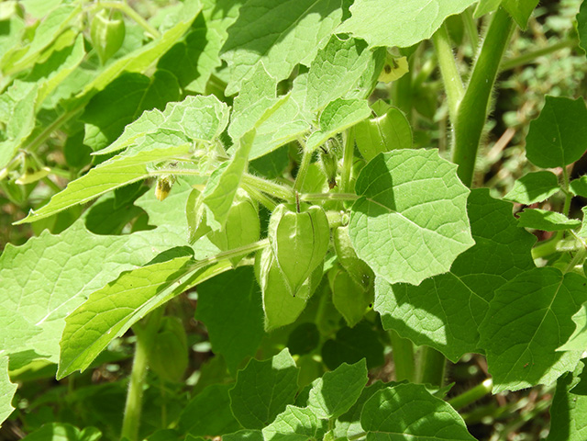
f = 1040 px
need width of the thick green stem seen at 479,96 1.0 centimeters.
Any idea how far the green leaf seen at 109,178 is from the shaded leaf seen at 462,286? 13.0 centimeters.
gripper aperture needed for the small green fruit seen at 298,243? 1.9 centimeters.
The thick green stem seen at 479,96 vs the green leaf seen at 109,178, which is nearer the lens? The green leaf.
